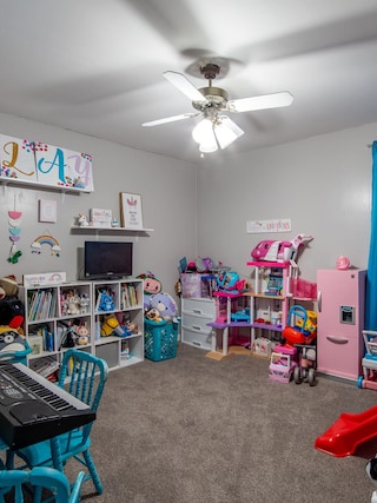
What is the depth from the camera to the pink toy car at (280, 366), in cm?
320.9
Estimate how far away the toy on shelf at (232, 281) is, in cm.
401.6
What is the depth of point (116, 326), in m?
3.58
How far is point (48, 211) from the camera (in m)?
3.29
